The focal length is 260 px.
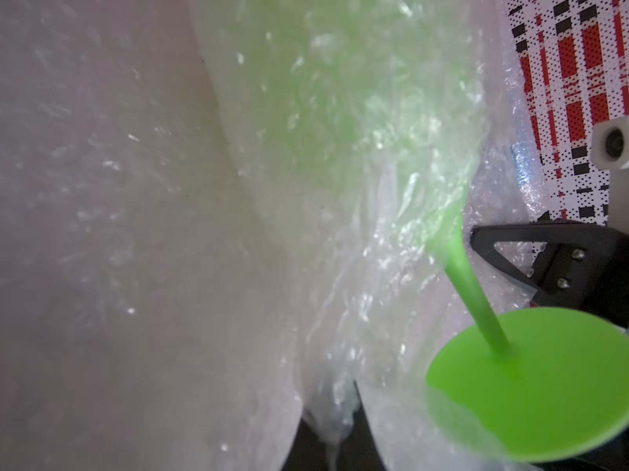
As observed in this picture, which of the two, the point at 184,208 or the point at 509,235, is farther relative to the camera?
the point at 509,235

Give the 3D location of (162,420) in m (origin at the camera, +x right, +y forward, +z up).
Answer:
(-0.061, 0.111, -0.070)

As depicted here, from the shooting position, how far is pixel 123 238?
105 millimetres

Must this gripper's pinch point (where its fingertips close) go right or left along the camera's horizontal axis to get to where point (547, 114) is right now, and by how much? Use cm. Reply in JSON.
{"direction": "right", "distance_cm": 46.9}

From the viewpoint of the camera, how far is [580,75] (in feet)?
1.53

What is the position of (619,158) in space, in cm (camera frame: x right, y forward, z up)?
(21.5, 17.2, 5.1)

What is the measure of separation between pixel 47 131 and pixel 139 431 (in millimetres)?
107

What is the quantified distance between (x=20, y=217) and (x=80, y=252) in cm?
1.8

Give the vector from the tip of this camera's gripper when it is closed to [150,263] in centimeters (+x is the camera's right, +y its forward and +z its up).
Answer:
(-7.1, 1.3, 3.9)

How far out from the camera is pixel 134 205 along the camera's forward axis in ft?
0.35

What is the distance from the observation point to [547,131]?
20.05 inches

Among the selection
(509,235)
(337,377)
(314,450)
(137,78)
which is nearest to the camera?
(314,450)

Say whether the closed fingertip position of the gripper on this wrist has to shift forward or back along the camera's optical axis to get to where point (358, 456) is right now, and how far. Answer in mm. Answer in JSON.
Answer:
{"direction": "back", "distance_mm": 36}

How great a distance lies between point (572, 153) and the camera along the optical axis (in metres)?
0.48

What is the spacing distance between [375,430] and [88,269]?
0.12m

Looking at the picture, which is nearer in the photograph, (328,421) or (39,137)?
(328,421)

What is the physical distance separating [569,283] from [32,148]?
289 mm

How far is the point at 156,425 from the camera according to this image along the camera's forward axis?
0.361 feet

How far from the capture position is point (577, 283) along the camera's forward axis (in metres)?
0.17

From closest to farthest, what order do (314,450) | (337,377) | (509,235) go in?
1. (314,450)
2. (337,377)
3. (509,235)

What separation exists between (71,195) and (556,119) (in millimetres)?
725

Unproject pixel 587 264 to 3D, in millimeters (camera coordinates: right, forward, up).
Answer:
(186, 168, -18)

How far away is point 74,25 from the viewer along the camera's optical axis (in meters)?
0.10

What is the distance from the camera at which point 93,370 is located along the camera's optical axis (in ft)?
0.32

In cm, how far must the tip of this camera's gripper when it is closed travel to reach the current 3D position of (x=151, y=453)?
7.8

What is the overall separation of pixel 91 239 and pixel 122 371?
47 millimetres
